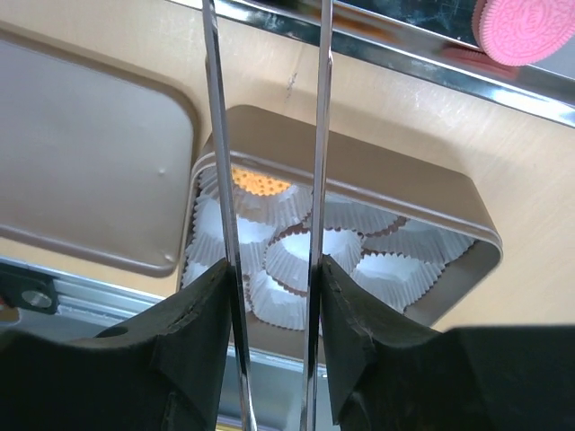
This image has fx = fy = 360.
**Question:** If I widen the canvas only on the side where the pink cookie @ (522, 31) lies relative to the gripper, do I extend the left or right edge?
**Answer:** right

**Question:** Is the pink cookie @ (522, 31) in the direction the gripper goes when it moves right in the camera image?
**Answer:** yes

